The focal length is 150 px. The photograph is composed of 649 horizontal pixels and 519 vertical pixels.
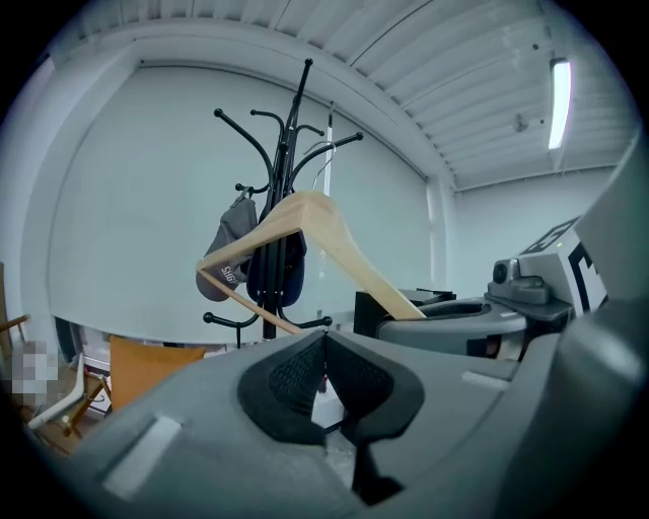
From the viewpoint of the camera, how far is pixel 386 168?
1.387 m

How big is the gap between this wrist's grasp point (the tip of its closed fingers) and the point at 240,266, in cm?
28.8

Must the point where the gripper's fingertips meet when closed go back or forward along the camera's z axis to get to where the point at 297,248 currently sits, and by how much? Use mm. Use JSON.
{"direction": "forward", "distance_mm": 282}

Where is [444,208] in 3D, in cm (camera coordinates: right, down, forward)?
(171.3, -71.0, 180.2)

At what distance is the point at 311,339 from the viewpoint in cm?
9.5

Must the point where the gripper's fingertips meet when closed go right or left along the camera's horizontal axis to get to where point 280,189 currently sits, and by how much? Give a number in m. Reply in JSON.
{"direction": "left", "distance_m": 0.112}

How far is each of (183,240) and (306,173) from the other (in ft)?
2.585

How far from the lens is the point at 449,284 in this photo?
5.921 feet

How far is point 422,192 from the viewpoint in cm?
184.8

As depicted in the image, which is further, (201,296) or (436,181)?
(436,181)

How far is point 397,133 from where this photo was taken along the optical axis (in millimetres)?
1314

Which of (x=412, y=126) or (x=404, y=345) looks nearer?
(x=404, y=345)

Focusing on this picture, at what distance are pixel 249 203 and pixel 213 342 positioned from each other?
699mm

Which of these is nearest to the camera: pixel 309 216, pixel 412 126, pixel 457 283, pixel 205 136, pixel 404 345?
pixel 404 345

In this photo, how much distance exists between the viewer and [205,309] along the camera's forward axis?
0.592 m

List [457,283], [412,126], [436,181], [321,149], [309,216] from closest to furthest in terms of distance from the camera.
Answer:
1. [309,216]
2. [321,149]
3. [412,126]
4. [436,181]
5. [457,283]

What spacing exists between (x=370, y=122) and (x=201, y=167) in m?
1.540

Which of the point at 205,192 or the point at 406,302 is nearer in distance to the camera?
the point at 406,302

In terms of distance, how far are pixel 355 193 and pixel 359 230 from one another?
29.9cm

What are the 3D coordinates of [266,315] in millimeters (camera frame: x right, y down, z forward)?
(-63, 62, 153)

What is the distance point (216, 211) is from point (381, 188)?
4.346 feet

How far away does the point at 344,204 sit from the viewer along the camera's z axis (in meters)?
1.056

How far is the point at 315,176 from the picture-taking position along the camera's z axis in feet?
3.021

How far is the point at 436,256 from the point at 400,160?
1352mm

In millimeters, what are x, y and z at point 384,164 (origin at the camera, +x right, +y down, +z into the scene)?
(619, -960, 1373)

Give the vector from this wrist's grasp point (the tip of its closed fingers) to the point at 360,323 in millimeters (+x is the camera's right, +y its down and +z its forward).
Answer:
(179, 291, 639)

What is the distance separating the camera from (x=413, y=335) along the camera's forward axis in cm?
8.3
